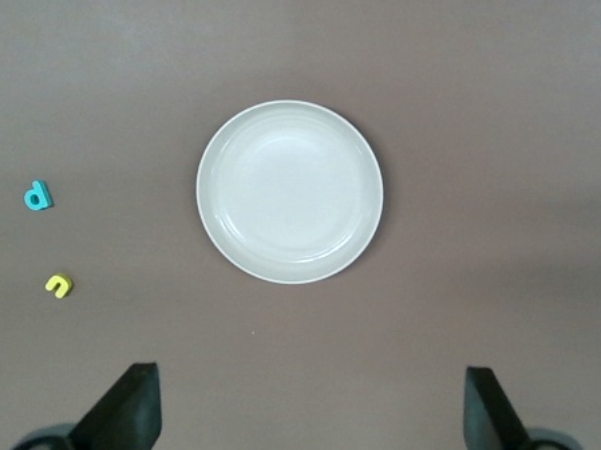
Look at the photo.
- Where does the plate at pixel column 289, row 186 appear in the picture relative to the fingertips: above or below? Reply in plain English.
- In the picture, the plate at pixel column 289, row 186 is above the fingertips.
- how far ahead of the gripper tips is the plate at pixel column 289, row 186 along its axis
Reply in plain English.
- 40.6 centimeters from the fingertips.
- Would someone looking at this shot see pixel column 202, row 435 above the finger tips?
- No.
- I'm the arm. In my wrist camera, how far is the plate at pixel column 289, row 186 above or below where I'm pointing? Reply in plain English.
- Shift 1.6 centimeters up to line up.
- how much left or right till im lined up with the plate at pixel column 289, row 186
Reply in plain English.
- 5.2 centimeters left, approximately.
